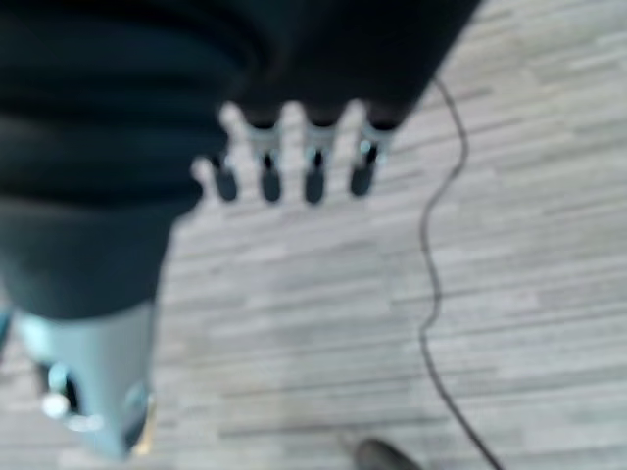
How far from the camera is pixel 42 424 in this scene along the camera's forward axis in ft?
2.420

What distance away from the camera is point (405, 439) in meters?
0.508

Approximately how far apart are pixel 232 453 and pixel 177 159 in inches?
25.53

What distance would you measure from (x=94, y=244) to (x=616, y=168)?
863mm

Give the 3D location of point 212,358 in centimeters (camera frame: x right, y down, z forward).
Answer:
(-18.4, 23.1, 65.7)

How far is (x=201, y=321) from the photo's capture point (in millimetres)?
698

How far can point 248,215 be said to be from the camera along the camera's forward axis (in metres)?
0.769

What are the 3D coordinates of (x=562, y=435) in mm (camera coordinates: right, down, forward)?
(393, 276, 456)

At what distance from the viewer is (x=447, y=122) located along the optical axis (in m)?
0.738

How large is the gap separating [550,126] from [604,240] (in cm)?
27.6

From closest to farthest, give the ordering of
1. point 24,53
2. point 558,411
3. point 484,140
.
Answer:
point 24,53
point 558,411
point 484,140

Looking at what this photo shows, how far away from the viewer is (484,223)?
61.6 cm

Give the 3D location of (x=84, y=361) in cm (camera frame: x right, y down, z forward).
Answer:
(-12.1, 6.3, 17.5)

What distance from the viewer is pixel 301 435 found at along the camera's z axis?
1.815 ft

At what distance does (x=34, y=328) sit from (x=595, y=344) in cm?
70.3

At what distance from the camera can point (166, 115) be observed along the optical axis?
68 millimetres

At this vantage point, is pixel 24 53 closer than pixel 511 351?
Yes

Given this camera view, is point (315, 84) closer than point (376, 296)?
Yes

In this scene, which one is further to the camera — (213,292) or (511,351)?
(213,292)

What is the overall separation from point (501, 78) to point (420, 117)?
21.1 centimetres

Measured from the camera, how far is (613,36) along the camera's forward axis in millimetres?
724

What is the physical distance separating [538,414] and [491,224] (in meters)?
0.333

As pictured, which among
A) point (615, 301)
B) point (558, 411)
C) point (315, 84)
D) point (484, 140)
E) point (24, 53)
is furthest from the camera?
point (484, 140)
